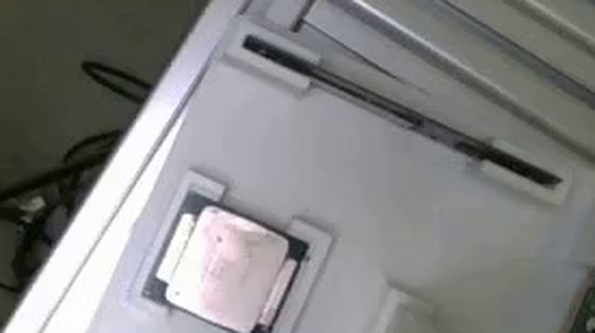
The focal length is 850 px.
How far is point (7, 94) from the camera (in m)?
1.212
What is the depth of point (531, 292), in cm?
34.7
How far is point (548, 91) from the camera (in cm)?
36.0
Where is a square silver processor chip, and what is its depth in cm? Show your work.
Position in the image: (226, 271)
Edge pixels: (169, 244), (284, 295)
Span in pixels = √((284 - 169)² + (295 - 244)²) = 126 px
Real span ≈ 4.9 cm
Depth = focal length · real span / span in pixels = 850 · 4.9 / 126 = 33.1 cm
